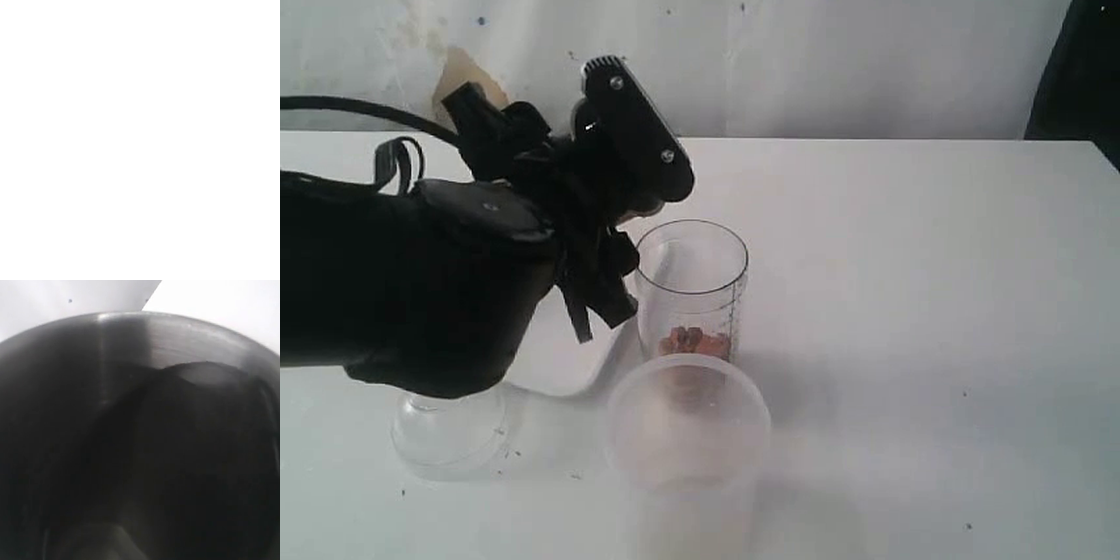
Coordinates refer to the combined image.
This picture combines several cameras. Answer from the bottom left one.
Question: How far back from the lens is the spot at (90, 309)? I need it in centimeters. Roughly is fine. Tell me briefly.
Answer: Roughly 53 centimeters.

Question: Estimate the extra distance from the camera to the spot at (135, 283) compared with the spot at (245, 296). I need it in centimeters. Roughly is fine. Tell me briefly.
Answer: Around 14 centimeters deeper.

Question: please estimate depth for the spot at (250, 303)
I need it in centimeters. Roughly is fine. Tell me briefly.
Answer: Maybe 39 centimeters.

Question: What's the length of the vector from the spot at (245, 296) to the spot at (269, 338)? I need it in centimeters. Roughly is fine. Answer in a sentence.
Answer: That's roughly 8 centimeters.

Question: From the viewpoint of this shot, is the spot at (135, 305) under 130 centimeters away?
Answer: Yes

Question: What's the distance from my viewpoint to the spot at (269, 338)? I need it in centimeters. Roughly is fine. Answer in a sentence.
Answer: The depth is 35 centimeters.

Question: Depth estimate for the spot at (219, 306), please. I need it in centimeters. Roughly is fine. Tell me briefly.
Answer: Depth: 43 centimeters.

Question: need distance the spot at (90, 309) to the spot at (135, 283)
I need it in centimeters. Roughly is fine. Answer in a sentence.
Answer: It's about 9 centimeters.

